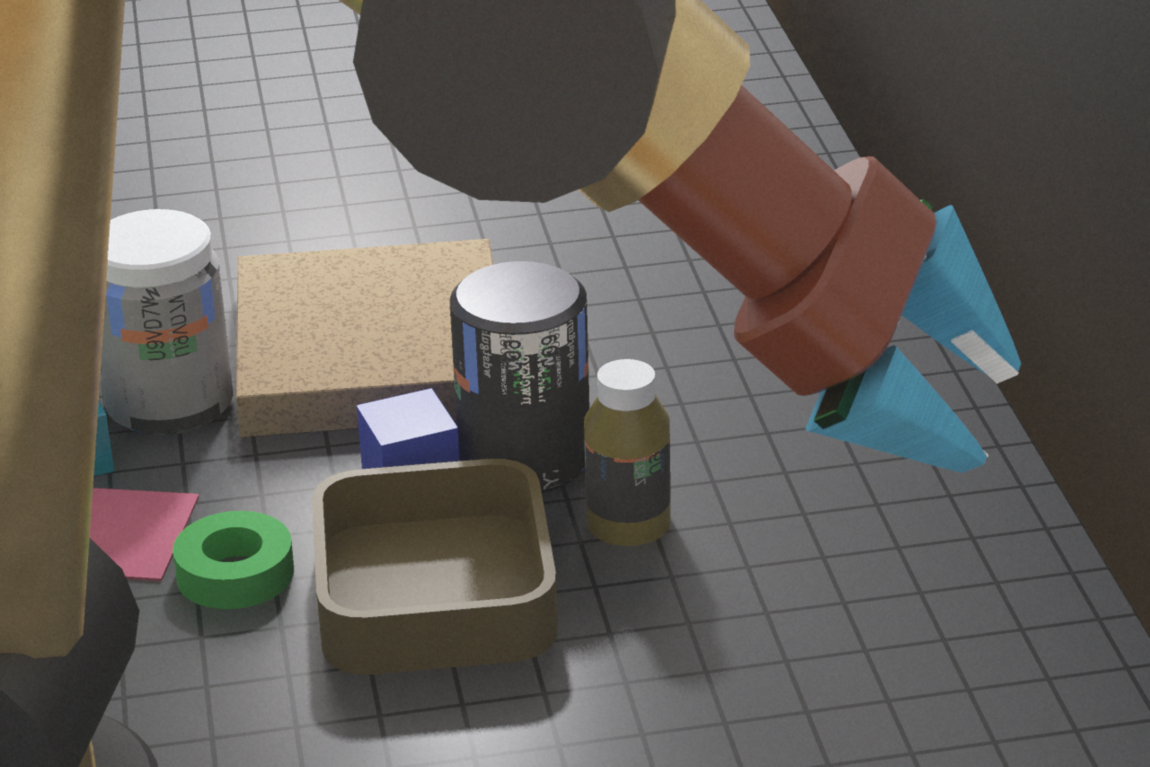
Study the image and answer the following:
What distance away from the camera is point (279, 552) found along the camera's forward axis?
1.398 m

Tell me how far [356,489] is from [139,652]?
15.0 cm

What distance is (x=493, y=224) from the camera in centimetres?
173.5

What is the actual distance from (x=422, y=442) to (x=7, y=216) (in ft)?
1.539

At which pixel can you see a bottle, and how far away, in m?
(627,456), 1.398 m

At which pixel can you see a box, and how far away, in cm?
[345,331], 157.0 cm

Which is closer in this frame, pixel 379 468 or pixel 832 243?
pixel 832 243

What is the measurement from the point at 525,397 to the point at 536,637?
0.492 ft

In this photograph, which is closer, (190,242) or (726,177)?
(726,177)

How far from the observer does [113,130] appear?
3.367ft

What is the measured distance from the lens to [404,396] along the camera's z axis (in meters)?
1.479

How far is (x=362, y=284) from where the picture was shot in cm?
161.7

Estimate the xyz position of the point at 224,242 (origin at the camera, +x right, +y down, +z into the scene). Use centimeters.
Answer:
(-22.6, -9.0, 172.3)

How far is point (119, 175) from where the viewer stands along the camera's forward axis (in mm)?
1807

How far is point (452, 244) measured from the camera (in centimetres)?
165.6

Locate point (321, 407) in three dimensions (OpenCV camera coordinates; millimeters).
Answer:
(-144, 14, 1522)

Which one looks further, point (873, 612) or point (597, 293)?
point (597, 293)

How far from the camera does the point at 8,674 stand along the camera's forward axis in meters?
1.118

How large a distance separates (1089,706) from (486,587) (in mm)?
314
